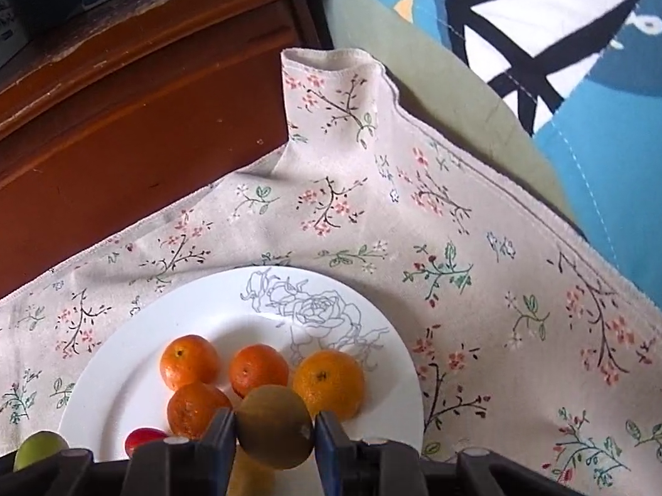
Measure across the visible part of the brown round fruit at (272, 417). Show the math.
Physical size ≈ 2.6 cm
Opposite edges: (271, 385), (276, 469)
Apparent size = √((276 − 271)² + (469 − 385)²) = 84 px
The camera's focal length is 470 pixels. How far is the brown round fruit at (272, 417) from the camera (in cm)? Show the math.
Depth = focal length × physical size ÷ apparent size = 470 × 2.6 ÷ 84 = 14.5 cm
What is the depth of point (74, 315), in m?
0.330
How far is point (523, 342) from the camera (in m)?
0.205
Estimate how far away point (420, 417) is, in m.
0.199
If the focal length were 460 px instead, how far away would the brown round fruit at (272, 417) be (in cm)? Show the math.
Depth = focal length × physical size ÷ apparent size = 460 × 2.6 ÷ 84 = 14.2 cm
